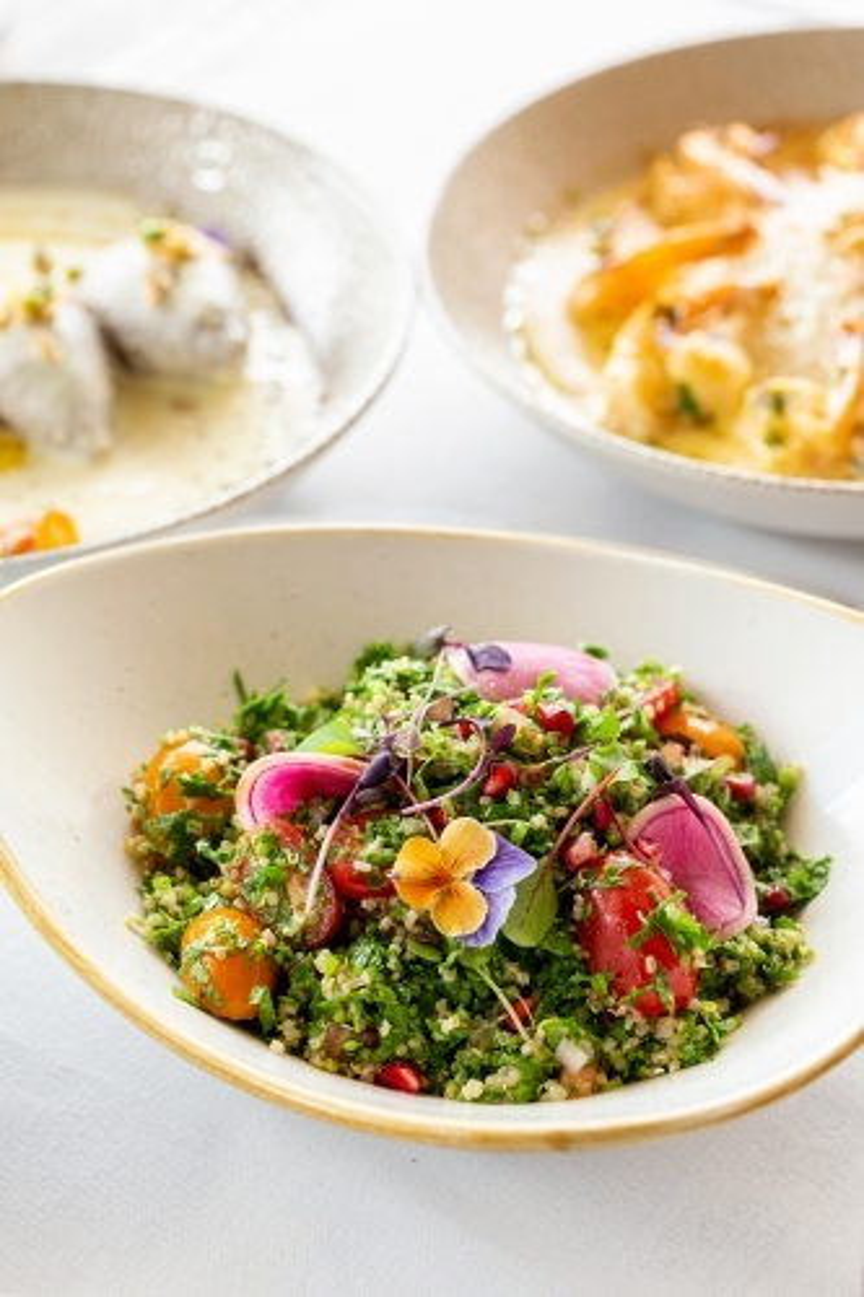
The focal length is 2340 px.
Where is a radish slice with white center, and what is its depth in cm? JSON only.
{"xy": [530, 667], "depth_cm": 55.3}
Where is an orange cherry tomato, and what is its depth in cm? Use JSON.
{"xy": [227, 963], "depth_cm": 49.7}
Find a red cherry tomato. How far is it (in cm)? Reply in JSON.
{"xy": [626, 924], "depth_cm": 49.5}
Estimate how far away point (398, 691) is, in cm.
54.8
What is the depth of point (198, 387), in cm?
78.7
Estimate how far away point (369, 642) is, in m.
0.600
